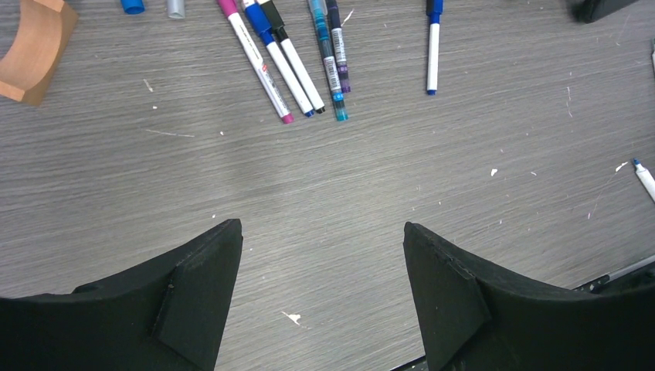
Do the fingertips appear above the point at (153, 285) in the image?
yes

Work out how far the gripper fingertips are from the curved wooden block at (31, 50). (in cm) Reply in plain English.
roughly 25.0 cm

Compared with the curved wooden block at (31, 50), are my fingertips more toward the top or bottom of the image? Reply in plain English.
The fingertips are nearer the bottom of the image than the curved wooden block at (31, 50).

